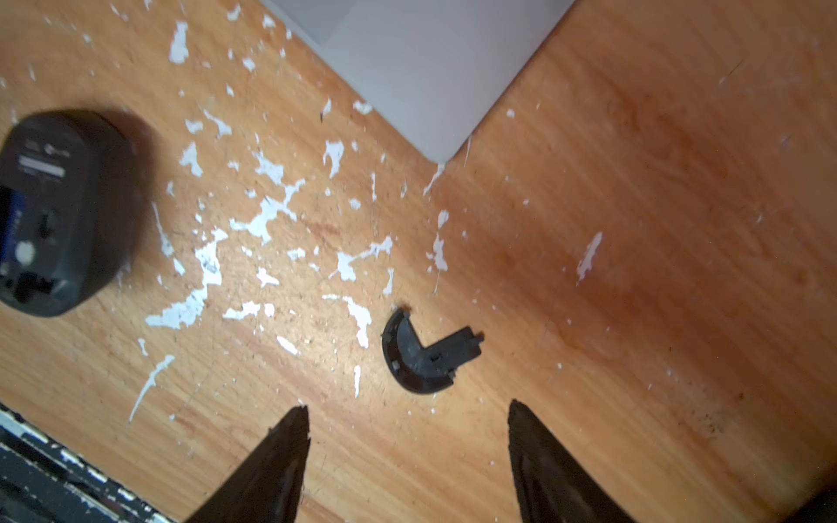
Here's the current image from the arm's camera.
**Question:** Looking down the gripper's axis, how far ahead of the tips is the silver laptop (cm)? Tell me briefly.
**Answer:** Roughly 12.7 cm ahead of the tips.

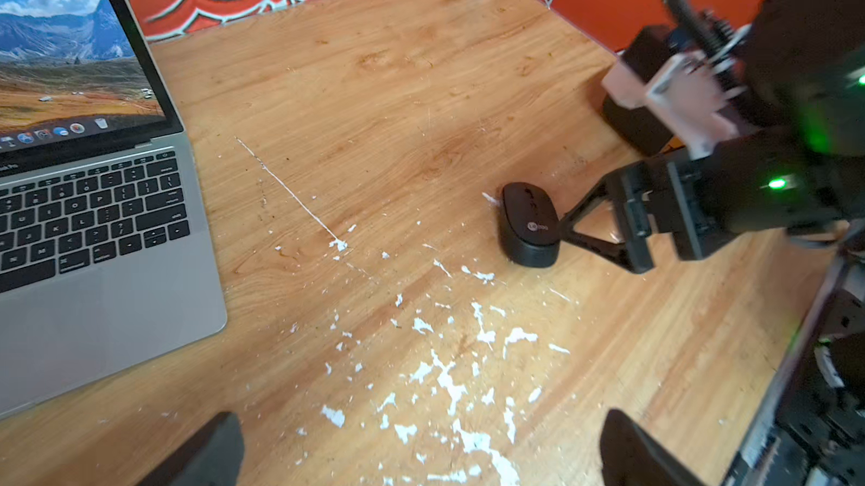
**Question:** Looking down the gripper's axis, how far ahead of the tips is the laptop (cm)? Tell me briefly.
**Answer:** Roughly 19.2 cm ahead of the tips.

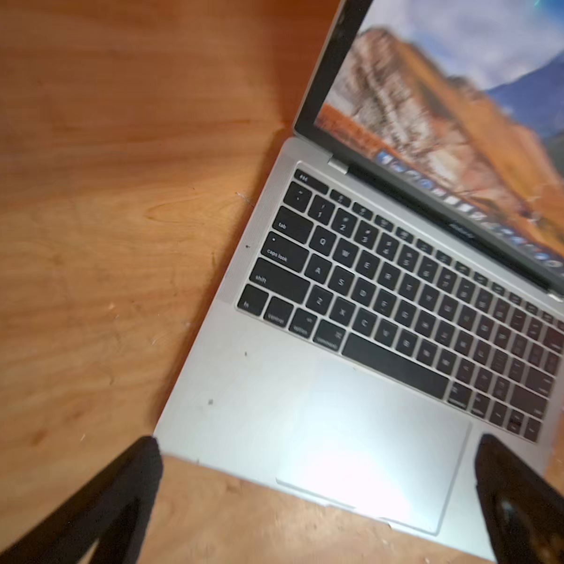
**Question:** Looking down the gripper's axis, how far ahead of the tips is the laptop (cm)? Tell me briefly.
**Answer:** Roughly 12.4 cm ahead of the tips.

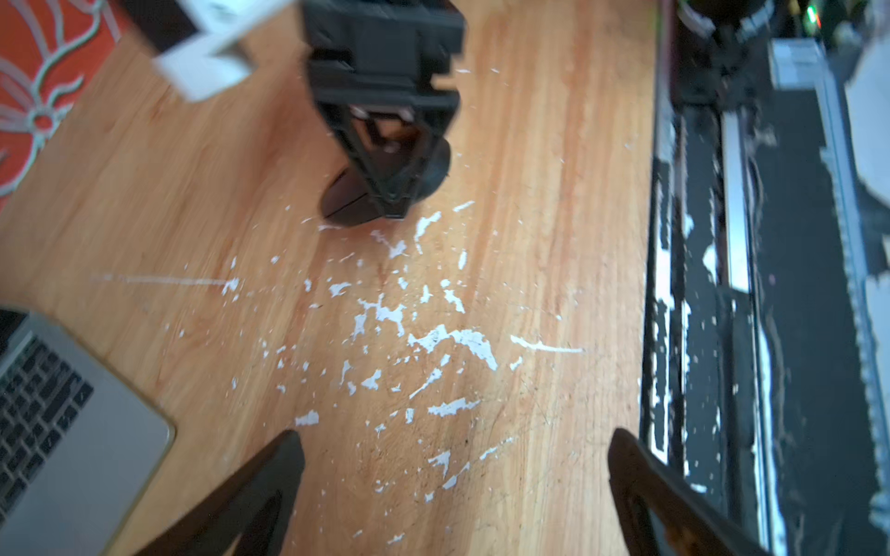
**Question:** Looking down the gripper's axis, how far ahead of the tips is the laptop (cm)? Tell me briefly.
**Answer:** Roughly 10.7 cm ahead of the tips.

